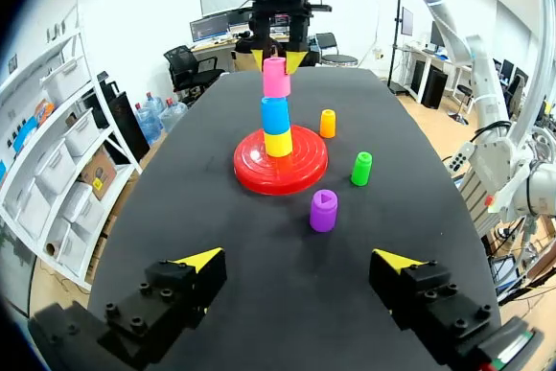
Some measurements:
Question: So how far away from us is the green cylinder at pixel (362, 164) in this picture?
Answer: roughly 29.4 centimeters

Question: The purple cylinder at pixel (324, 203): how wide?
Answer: roughly 3.2 centimeters

